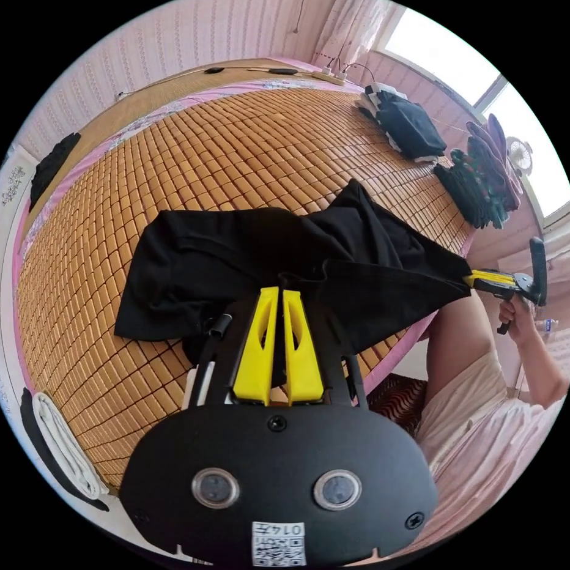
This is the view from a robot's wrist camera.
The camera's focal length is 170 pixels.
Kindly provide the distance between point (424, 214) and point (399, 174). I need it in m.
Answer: 0.116 meters
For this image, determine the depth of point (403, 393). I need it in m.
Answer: 0.299 meters
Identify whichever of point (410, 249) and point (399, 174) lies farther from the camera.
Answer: Point (399, 174)
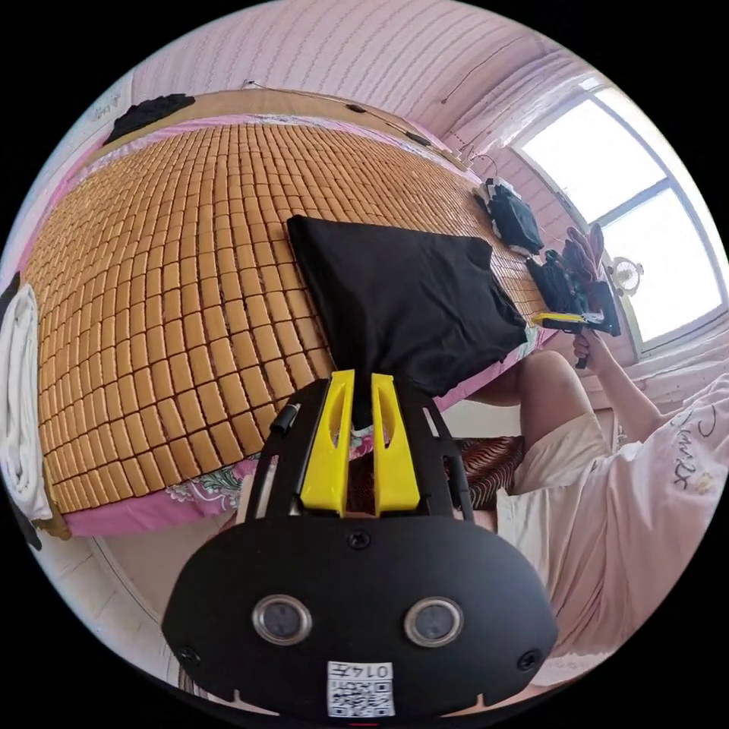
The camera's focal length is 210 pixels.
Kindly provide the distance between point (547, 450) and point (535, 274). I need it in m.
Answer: 0.647 meters
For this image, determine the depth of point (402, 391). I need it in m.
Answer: 0.105 meters
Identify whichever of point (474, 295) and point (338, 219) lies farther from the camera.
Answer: Point (474, 295)
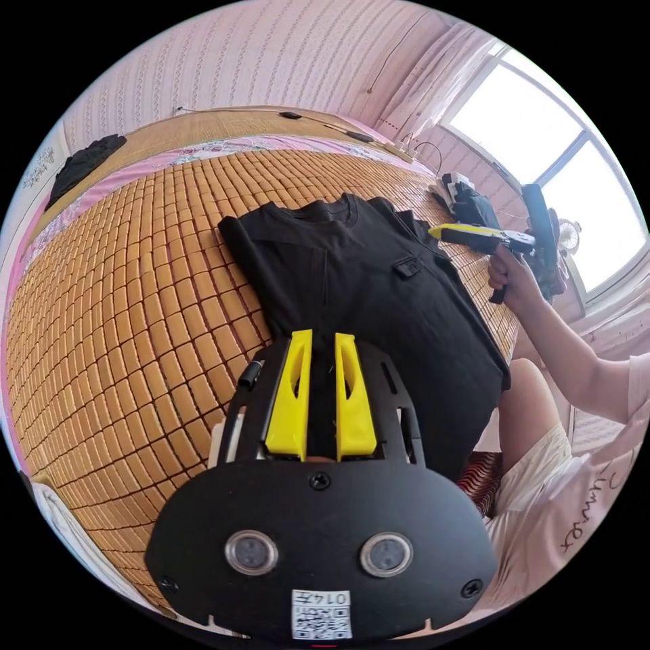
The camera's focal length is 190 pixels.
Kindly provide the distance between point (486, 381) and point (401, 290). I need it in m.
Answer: 0.245 meters
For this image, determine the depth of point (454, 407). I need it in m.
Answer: 0.233 meters
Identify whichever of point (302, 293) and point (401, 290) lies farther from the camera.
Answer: Point (401, 290)
